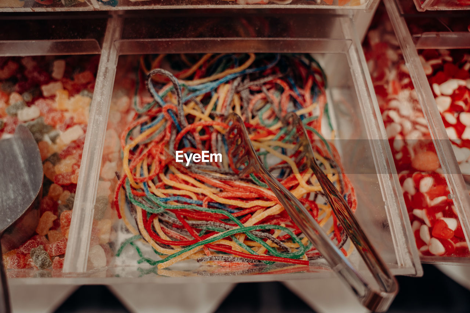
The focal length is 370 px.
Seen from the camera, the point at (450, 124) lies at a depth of 33 cm.
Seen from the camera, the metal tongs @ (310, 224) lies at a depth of 25 cm.
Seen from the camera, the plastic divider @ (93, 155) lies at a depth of 30 cm.
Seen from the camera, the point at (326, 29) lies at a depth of 35 cm.
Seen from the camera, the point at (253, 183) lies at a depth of 34 cm.
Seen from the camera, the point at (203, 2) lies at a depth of 31 cm.
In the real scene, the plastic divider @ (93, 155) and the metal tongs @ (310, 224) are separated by 18 cm, point to point.
